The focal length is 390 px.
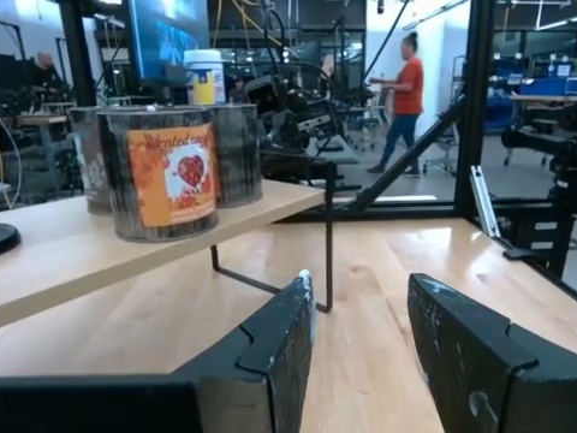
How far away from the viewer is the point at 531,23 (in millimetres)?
4361

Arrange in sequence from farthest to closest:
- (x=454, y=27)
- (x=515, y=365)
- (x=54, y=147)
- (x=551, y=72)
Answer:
(x=454, y=27), (x=551, y=72), (x=54, y=147), (x=515, y=365)

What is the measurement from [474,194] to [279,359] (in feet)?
2.535

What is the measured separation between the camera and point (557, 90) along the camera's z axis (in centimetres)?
400.4

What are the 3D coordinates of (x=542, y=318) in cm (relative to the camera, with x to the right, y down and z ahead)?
(29.1, 11.6, 41.9)

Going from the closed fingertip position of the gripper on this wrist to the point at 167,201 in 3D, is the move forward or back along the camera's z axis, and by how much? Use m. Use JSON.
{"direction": "forward", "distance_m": 0.177}

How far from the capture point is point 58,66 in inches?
187.72

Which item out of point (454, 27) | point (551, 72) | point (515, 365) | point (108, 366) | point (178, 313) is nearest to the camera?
point (515, 365)

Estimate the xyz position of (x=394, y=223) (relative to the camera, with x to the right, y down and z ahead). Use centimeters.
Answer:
(21.3, 1.3, 76.5)

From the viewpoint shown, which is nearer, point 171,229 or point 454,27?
point 171,229

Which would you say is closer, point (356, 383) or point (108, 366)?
point (356, 383)

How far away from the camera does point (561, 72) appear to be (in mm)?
4172

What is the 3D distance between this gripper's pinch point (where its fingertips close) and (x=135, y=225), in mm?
225

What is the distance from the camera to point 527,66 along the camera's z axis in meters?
4.318

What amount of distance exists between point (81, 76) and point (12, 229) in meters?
0.967

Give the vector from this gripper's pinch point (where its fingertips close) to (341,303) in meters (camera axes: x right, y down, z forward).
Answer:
(0.048, 0.088, 0.373)

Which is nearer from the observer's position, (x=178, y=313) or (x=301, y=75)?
(x=178, y=313)

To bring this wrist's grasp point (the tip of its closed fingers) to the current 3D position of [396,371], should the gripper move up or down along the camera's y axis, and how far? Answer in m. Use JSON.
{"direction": "down", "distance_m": 0.126}

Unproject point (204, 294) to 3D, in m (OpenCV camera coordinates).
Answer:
(-0.110, 0.103, 0.526)

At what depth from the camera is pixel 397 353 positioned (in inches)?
15.13

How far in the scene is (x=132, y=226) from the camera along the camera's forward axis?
29.3 centimetres

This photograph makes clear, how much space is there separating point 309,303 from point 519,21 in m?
5.598

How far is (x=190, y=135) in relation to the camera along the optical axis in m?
0.283

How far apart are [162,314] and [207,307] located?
0.052 meters

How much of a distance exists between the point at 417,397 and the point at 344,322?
129 mm

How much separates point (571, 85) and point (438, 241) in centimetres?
455.1

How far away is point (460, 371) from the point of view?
72 millimetres
